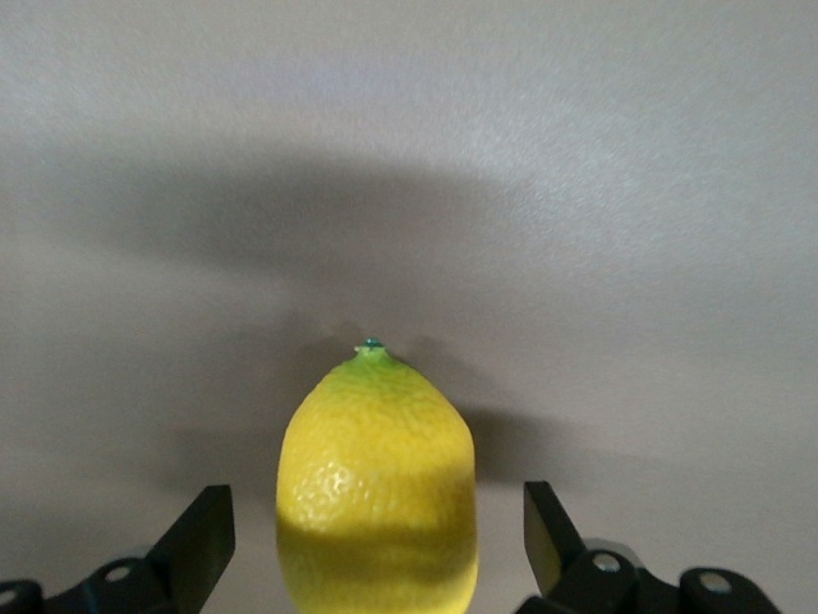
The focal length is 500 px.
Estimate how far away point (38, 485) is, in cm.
18.5
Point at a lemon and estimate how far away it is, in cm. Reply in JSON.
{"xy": [376, 527], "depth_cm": 11.7}
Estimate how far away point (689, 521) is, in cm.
17.8
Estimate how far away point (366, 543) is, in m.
0.117
